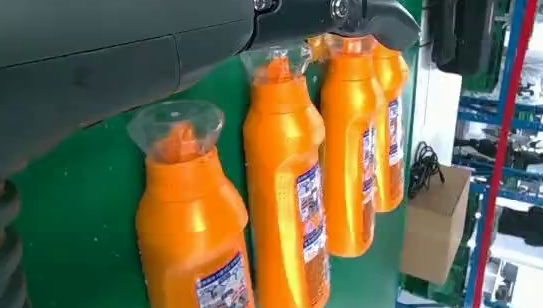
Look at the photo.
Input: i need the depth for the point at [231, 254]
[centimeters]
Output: 31.1 centimeters
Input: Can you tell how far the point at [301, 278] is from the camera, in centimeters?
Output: 42.7 centimeters
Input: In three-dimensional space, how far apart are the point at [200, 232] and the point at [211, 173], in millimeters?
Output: 40 millimeters
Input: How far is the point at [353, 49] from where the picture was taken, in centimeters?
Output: 46.9 centimeters
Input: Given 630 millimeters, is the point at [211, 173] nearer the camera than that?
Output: Yes
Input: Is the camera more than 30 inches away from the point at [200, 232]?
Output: No
